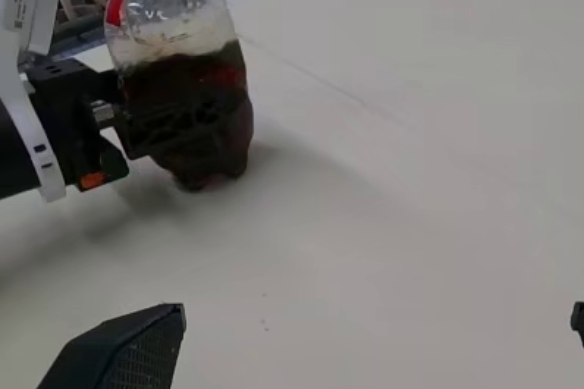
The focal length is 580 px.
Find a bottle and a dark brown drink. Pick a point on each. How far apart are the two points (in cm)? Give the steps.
Bottle: pixel (173, 46), depth ≈ 29.9 cm
Dark brown drink: pixel (190, 112), depth ≈ 31.6 cm
Offset in the image plane ≈ 3.0 cm
Depth offset = 31.6 - 29.9 = 1.7 cm
Total distance = sqrt(offset in the image plane^2 + depth offset^2) = sqrt(3.0^2 + 1.7^2) = 3.4 cm
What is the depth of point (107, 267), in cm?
32.0
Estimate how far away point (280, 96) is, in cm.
43.8
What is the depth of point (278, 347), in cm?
25.6
